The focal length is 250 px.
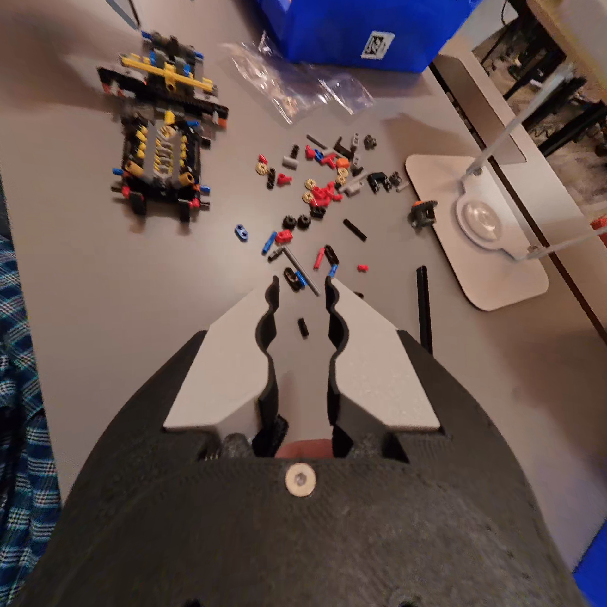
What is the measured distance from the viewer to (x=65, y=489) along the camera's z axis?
0.143 meters

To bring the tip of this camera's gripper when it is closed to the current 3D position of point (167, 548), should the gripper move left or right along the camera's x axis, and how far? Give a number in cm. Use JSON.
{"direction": "left", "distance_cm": 2.2}

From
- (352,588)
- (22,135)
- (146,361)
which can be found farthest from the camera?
(22,135)

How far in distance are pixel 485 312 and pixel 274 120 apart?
1.077ft

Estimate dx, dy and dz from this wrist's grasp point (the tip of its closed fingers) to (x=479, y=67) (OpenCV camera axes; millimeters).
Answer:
(359, -467, 369)

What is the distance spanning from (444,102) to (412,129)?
127 mm

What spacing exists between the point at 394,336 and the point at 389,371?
0.017 m

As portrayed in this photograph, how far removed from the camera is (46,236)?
7.09 inches

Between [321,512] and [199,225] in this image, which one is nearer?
[321,512]

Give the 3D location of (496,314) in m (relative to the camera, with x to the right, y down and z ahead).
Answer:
(0.228, 0.013, 0.301)

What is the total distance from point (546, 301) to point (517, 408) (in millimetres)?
169

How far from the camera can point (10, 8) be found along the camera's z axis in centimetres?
22.7

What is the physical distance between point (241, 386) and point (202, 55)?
35.3 cm

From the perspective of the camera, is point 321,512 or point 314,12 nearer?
point 321,512

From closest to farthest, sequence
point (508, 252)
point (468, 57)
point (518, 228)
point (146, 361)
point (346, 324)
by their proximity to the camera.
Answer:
point (346, 324)
point (146, 361)
point (508, 252)
point (518, 228)
point (468, 57)

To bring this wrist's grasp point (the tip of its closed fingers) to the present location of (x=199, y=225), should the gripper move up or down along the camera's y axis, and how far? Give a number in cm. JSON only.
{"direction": "up", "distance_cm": 5.3}

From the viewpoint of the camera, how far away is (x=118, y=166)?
0.699 feet

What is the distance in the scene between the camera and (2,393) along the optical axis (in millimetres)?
165

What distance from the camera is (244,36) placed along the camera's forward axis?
1.042 ft

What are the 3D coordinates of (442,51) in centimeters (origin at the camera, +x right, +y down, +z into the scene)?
(26.7, -48.3, 48.8)

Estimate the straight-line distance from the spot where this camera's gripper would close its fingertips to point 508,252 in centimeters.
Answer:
33.0

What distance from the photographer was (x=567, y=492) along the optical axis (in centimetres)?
25.0

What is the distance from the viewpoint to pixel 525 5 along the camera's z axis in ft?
3.997

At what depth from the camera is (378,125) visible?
0.349 meters

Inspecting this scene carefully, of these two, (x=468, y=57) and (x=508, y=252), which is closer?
(x=508, y=252)

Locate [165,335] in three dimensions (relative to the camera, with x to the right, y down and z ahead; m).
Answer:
(-0.099, 0.023, 0.184)

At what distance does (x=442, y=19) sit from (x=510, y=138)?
0.236 m
